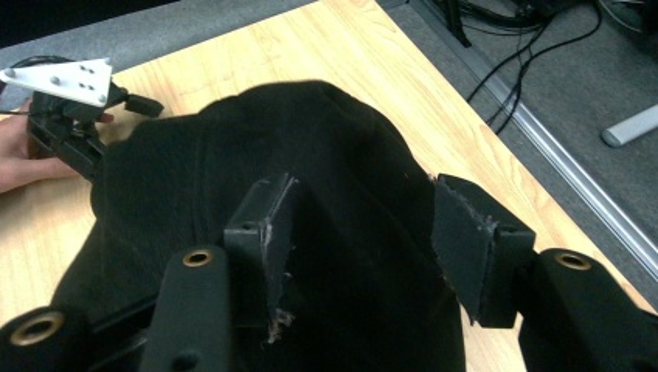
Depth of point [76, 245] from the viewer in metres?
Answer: 0.366 meters.
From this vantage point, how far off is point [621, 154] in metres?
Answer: 1.176 meters.
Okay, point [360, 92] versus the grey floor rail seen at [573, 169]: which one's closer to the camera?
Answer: Point [360, 92].
